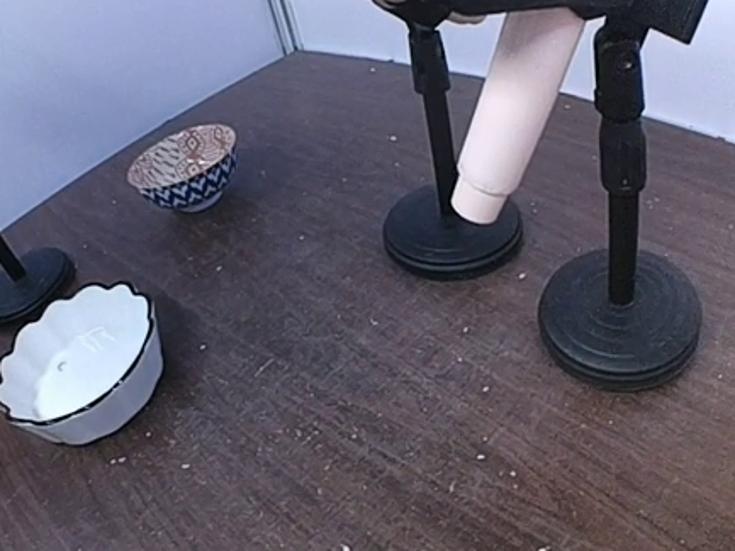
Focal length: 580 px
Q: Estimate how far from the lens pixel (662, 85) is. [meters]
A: 0.551 m
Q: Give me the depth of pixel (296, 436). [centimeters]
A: 34.3 cm
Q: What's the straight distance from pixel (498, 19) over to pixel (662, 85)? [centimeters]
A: 21.7 cm
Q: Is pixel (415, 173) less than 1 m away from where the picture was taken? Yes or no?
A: Yes
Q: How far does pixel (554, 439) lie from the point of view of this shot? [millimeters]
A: 308 mm
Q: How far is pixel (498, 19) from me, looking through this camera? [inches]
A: 25.6 in
